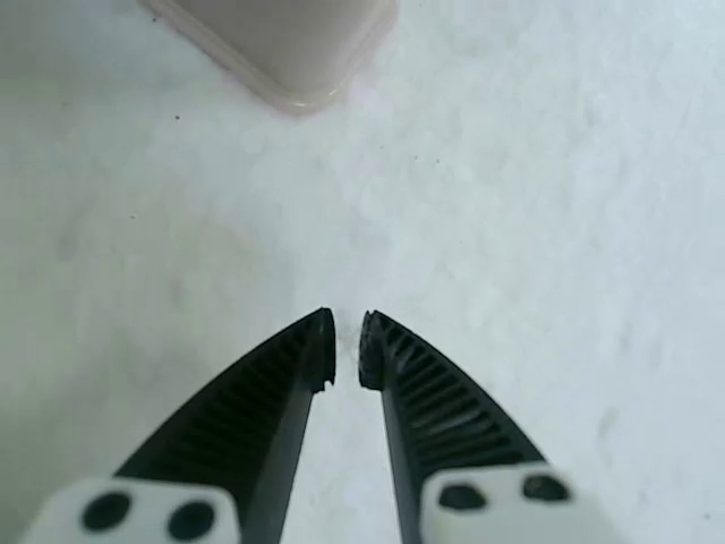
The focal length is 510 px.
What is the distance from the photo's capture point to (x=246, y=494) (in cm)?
7.9

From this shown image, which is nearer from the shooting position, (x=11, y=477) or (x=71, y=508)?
(x=71, y=508)

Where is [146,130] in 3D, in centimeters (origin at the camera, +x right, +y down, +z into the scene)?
(-7.1, -4.4, 16.0)

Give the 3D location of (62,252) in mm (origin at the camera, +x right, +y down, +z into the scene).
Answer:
(-89, -6, 146)

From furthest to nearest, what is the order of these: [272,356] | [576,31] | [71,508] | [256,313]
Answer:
[576,31] > [256,313] > [272,356] > [71,508]

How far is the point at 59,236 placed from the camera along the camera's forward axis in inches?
5.78

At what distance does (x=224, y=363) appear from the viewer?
15.7cm

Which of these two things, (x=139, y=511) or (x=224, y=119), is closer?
(x=139, y=511)

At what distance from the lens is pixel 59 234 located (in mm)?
147

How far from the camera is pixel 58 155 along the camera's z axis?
5.91 inches

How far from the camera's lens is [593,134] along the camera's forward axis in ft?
0.750

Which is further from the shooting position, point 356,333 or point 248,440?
point 356,333

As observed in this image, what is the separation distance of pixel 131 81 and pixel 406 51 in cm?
10.0

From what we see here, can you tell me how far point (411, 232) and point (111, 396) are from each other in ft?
0.359

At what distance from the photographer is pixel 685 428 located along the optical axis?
0.219 m

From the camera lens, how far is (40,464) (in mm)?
136

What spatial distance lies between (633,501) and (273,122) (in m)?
0.200

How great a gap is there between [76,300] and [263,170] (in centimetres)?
6.8

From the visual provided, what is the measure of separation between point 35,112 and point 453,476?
6.04 inches

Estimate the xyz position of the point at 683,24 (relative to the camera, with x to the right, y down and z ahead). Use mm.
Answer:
(164, -132, 271)

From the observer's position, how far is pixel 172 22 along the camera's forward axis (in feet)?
0.545

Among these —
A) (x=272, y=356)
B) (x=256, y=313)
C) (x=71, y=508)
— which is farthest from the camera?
(x=256, y=313)

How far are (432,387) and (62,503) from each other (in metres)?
0.065
